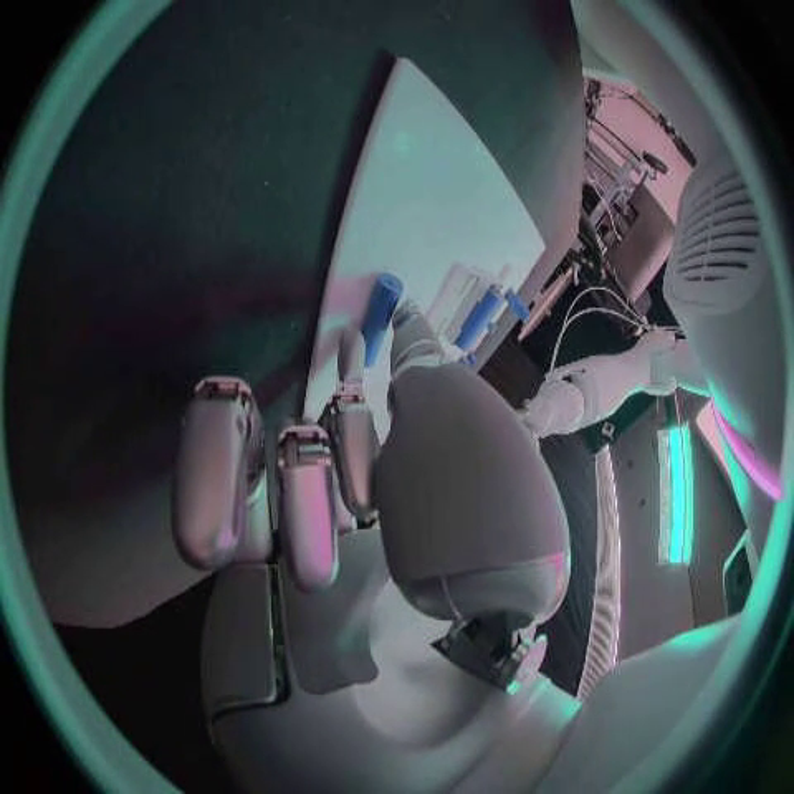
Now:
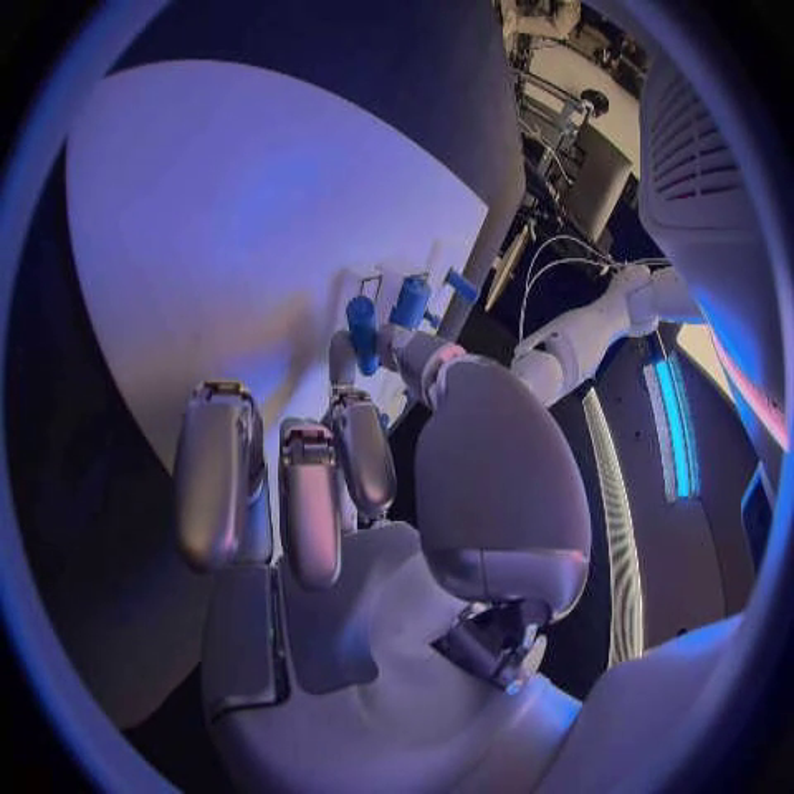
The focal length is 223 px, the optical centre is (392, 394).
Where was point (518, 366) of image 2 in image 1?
[546, 390]
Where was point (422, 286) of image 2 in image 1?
[498, 294]
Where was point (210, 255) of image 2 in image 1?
[412, 214]
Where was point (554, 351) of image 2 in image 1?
[580, 385]
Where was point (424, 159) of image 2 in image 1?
[518, 201]
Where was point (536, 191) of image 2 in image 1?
[585, 238]
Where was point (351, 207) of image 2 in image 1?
[475, 221]
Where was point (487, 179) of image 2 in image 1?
[550, 222]
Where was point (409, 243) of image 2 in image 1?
[493, 258]
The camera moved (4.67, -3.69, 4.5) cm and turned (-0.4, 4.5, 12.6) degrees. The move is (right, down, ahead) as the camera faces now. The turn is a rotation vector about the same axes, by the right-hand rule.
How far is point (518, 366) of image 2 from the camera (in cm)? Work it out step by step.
Same point in image 1: (546, 390)
Lens distortion: too large to triangulate
Depth ≈ 36.7 cm
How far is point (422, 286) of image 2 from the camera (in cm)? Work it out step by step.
Same point in image 1: (498, 294)
Lens distortion: too large to triangulate
Depth ≈ 15.0 cm
